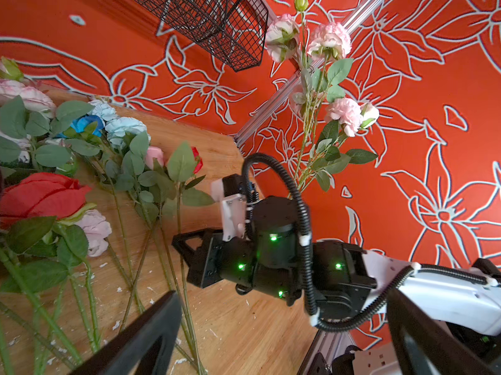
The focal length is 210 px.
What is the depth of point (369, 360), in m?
0.39
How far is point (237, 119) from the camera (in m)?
0.85
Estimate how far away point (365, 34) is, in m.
0.72
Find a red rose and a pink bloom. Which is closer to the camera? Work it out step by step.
Red rose: at (49, 194), depth: about 24.1 cm
Pink bloom: at (343, 110), depth: about 39.4 cm
Comparison: 24.1 < 39.4
Closer to the camera: red rose
